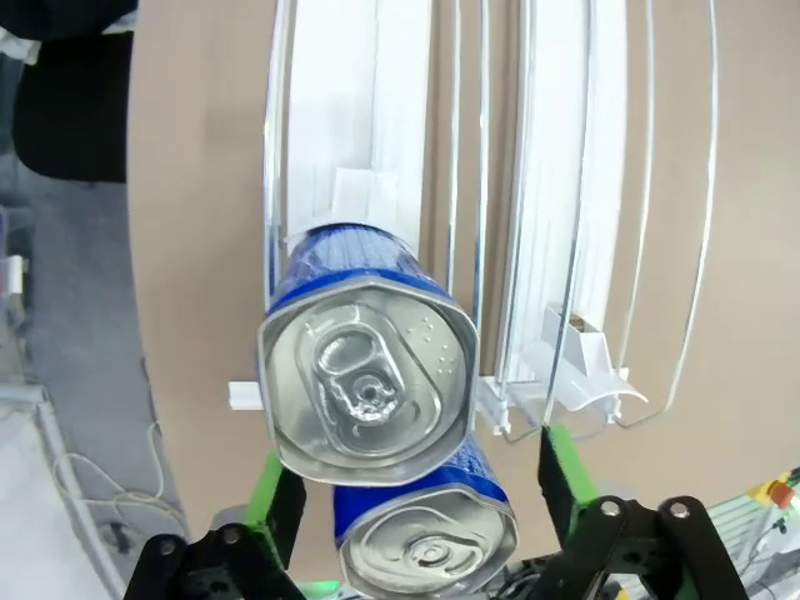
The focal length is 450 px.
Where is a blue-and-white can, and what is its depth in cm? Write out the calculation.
Pixel: (368, 350)
Opposite edges: (259, 355), (476, 355)
Size in the image = 476 - 259 = 217 px
True size ≈ 4.7 cm
Depth = focal length * true size / size in the image = 450 * 4.7 / 217 = 9.7 cm
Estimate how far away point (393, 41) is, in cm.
19.1
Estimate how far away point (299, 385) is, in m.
0.09
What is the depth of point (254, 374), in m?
0.24
